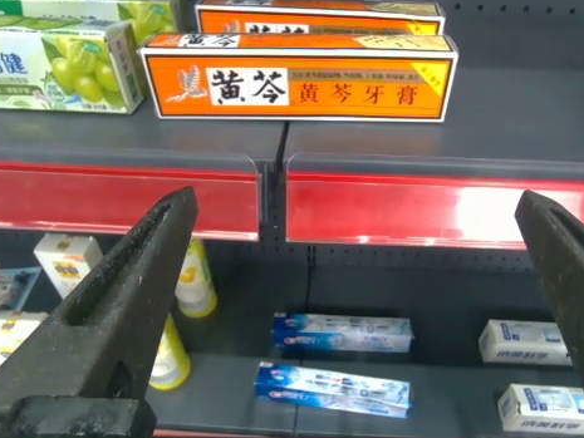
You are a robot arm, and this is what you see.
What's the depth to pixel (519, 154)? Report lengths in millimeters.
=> 234 mm.
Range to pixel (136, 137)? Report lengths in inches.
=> 10.3 in.
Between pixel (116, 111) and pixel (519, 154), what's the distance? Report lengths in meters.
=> 0.260 m.
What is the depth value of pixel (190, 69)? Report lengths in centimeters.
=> 25.8 cm.
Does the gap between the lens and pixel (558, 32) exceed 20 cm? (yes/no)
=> Yes.
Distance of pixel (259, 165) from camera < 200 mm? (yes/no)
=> No.
